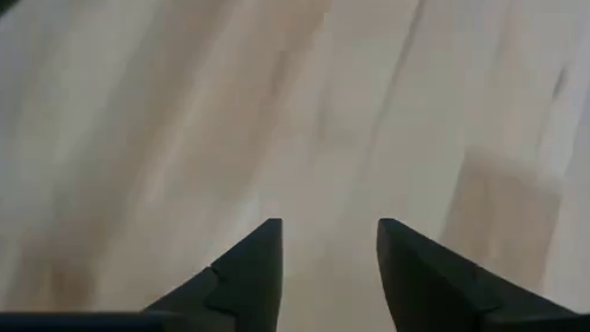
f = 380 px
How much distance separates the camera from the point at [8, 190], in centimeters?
17.7 cm
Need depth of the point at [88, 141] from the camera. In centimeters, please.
18.3 cm
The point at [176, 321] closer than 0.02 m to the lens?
no
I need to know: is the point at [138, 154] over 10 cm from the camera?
yes
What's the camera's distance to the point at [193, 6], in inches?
8.0 in
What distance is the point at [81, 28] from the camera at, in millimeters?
200 mm
